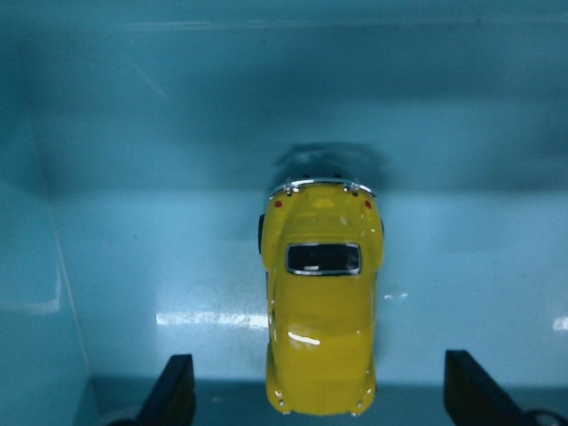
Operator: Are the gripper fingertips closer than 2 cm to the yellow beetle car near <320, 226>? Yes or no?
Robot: no
